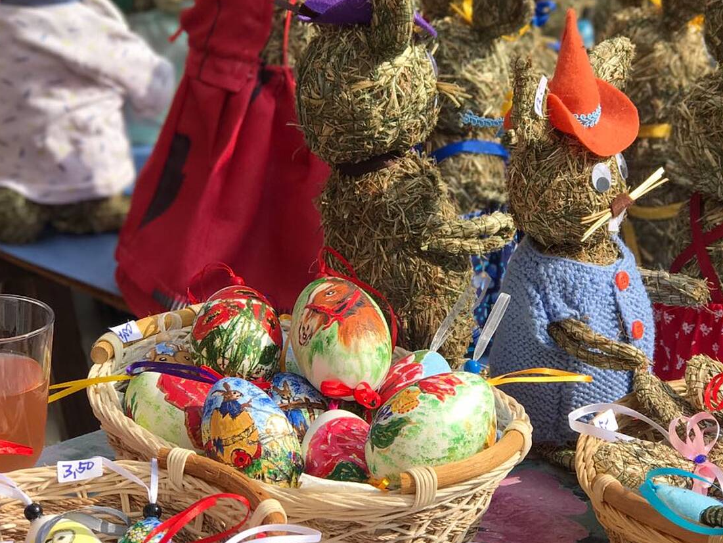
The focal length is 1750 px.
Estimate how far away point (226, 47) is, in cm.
146.2
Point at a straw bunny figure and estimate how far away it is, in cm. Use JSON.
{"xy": [575, 238], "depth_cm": 117.0}
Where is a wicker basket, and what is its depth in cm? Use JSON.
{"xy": [338, 513], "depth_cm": 99.9}
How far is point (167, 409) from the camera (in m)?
1.081
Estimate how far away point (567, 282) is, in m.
1.170
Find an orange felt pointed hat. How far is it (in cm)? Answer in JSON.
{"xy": [589, 99], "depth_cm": 114.8}
